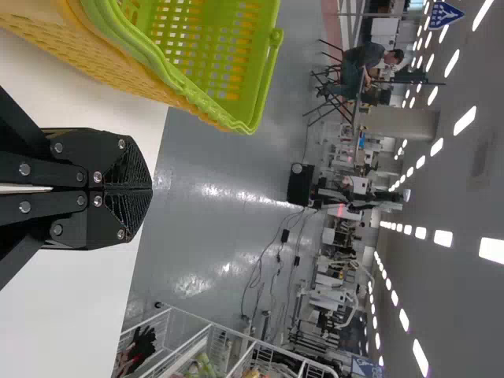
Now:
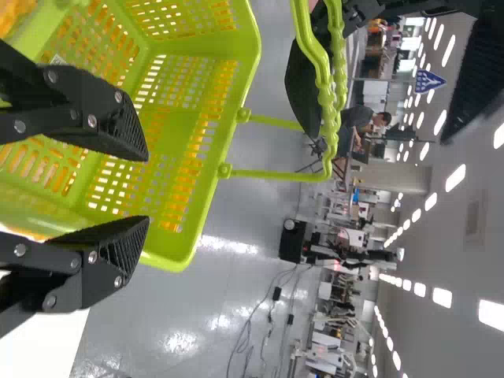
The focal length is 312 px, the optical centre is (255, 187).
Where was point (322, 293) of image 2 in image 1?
[325, 238]
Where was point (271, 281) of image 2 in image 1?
[280, 223]
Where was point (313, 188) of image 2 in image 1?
[320, 134]
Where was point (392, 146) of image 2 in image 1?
[398, 93]
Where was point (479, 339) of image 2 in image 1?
[477, 272]
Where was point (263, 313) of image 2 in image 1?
[272, 253]
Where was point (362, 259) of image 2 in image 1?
[369, 200]
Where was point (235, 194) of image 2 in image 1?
[246, 135]
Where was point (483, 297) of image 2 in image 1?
[485, 234]
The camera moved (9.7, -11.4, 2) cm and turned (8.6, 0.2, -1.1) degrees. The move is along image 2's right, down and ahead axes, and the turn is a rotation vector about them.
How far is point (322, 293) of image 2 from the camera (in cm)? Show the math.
In image 1: (325, 238)
Lens distortion: small
Corrected for the turn = (325, 238) rotated by (-8.6, -0.2, 1.1) degrees = (325, 289)
Parallax in y = 289 - 293 = -4 px, too small to triangulate
Depth ≈ 879.0 cm
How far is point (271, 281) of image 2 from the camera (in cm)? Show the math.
In image 1: (280, 223)
Lens distortion: small
Corrected for the turn = (280, 223) rotated by (-8.6, -0.2, 1.1) degrees = (278, 272)
Parallax in y = 272 - 281 = -9 px, too small to triangulate
Depth ≈ 427.9 cm
